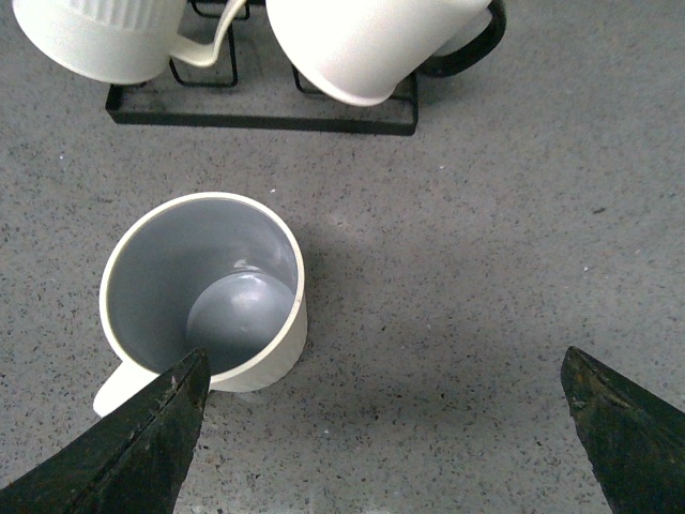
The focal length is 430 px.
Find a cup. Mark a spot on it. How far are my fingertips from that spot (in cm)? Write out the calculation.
Where the fingertips would meet: at (376, 357), depth ≈ 10.0 cm
Cup: at (206, 273), depth ≈ 25.4 cm
Forward = object depth − fingertip depth = 25.4 − 10.0 = 15.4 cm
Right of the fingertips ≈ -8.9 cm
Down from the fingertips ≈ -1.6 cm
Straight-line distance = √(forward² + right² + down²) = √(15.4² + (-8.9)² + (-1.6)²) = 17.9 cm
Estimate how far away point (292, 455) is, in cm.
23.5
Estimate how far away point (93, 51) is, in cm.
22.7
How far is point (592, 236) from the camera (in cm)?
29.2
